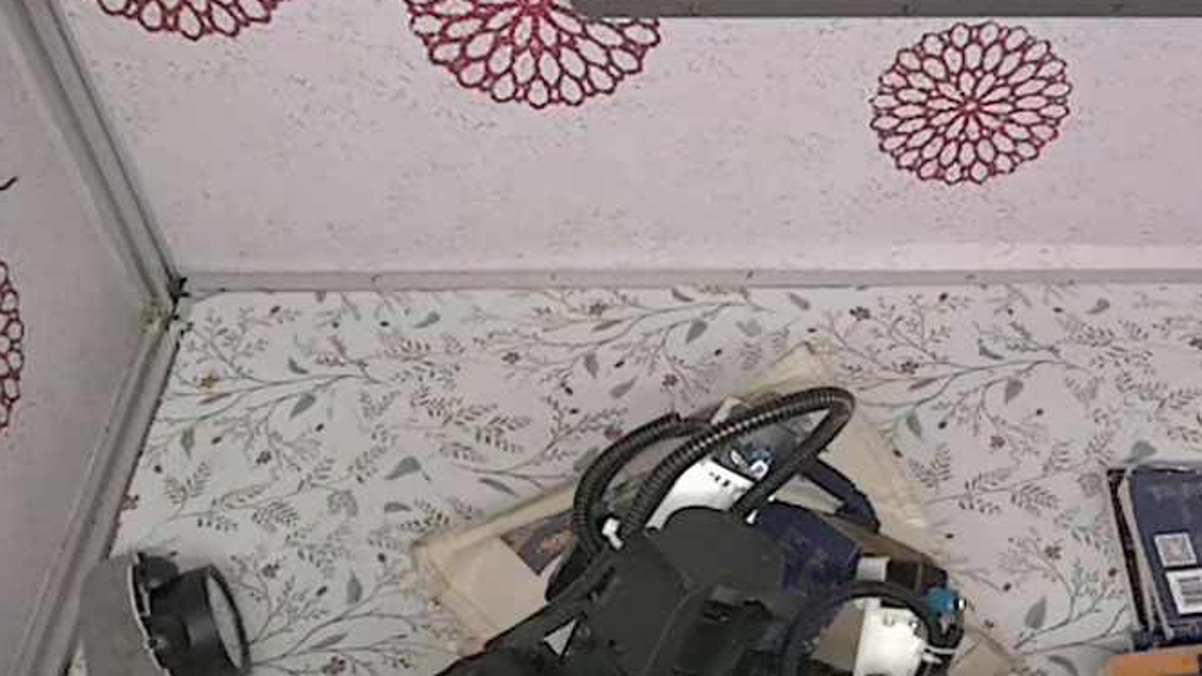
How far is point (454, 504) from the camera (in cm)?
108.0
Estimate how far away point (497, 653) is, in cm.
58.9
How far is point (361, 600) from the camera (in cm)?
102.7
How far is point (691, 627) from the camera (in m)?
0.558
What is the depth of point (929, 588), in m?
0.777
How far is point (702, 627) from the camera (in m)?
0.559
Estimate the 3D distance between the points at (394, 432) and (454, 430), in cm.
5.0
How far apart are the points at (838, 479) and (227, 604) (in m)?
0.488
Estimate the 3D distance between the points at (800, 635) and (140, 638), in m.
0.471
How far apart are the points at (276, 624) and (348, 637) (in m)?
0.057
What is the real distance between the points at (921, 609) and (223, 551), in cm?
58.4
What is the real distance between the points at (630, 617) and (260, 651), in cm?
55.1
